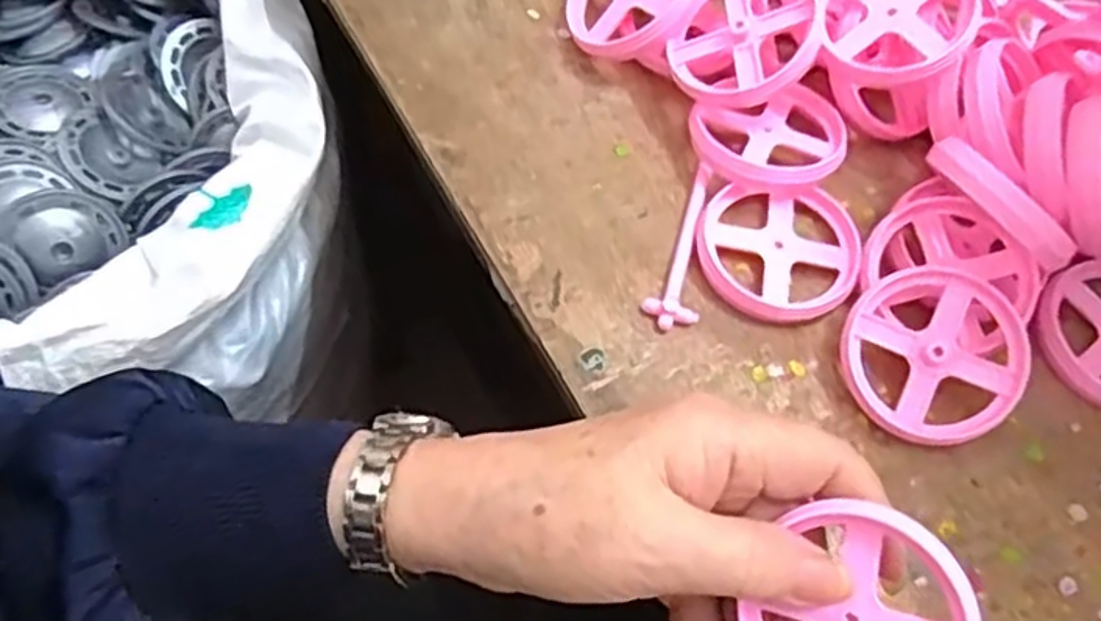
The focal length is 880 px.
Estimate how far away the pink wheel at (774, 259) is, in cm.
35.5
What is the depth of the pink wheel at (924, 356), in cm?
32.8
